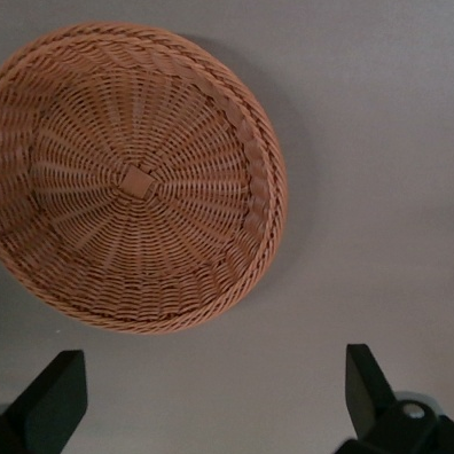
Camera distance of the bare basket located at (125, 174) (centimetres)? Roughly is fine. About 44 cm from the camera.
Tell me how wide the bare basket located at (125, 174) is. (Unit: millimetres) I'd put it at 289 mm.
